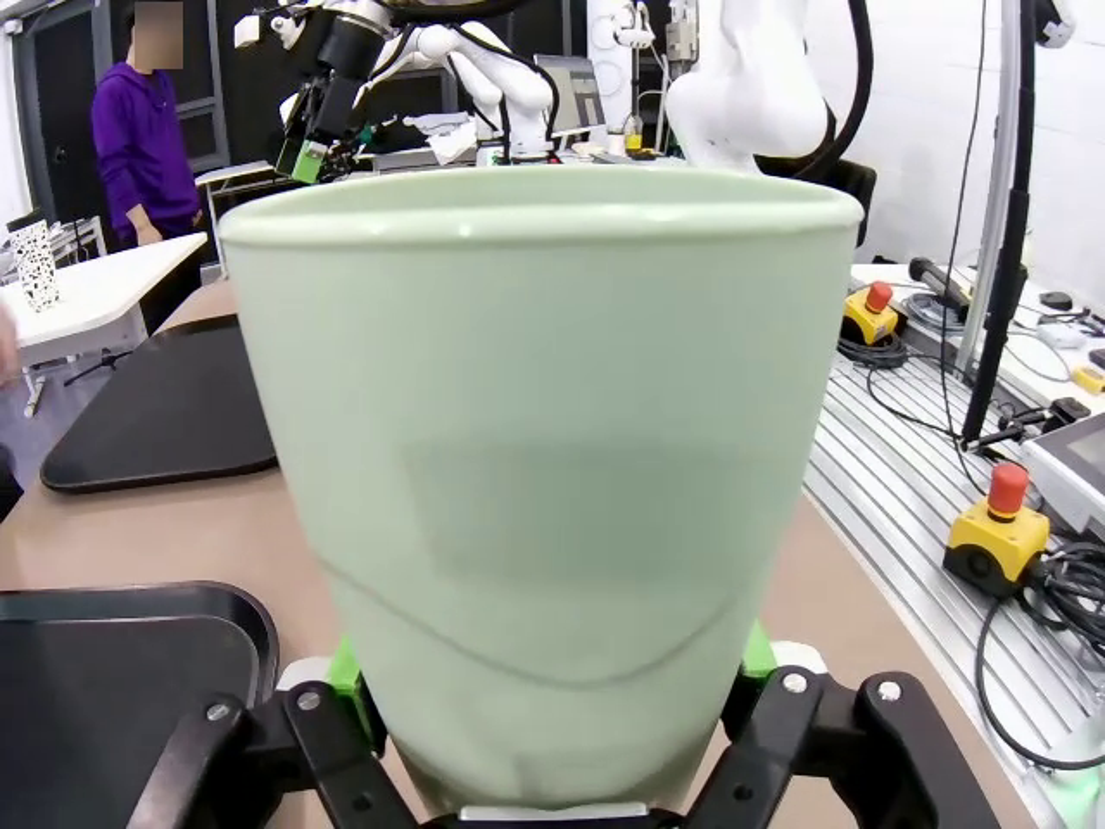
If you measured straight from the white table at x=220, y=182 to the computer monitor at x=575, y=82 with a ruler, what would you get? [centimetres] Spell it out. two hundred seventy-five centimetres
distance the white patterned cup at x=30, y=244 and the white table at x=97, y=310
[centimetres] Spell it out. twenty-two centimetres
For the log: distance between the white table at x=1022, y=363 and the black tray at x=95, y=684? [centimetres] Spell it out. one hundred nine centimetres
